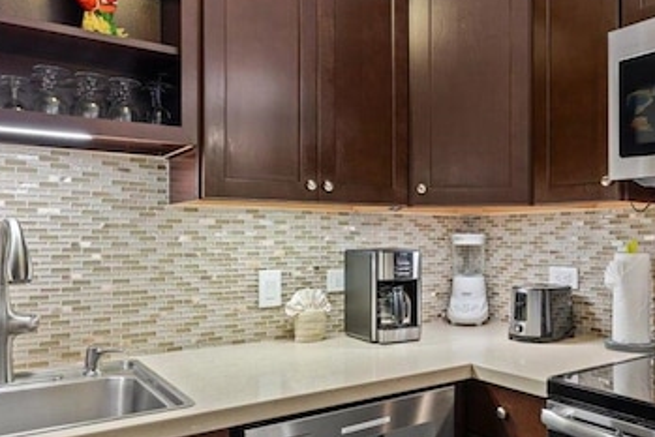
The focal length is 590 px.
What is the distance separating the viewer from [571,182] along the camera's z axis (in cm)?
173

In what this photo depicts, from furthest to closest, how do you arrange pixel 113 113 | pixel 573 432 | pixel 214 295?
pixel 214 295, pixel 113 113, pixel 573 432

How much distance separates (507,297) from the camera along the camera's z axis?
2.28 metres

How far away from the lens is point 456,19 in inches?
76.9

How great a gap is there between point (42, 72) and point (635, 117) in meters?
1.53

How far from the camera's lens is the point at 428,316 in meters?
2.38

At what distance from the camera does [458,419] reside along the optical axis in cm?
162

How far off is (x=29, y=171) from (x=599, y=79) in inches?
62.9

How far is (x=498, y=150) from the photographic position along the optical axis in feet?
6.20

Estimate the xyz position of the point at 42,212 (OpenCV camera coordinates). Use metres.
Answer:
(-0.76, -0.01, 1.69)

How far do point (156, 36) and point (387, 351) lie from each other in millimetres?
1180

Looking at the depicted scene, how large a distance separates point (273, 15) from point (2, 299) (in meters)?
1.02

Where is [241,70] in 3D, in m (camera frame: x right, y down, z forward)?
(-0.23, -0.41, 1.69)

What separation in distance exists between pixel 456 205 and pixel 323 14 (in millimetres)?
727

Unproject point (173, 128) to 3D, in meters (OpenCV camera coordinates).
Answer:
(-0.38, -0.23, 1.58)

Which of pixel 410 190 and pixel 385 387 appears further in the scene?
pixel 410 190

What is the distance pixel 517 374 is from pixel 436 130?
2.84 feet

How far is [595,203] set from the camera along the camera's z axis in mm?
1709

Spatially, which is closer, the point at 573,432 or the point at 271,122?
the point at 573,432

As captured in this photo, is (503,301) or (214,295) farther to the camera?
(503,301)

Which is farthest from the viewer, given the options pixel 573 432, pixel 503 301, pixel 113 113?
pixel 503 301

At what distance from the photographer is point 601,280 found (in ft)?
6.33

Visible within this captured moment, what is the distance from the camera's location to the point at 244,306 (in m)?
1.99
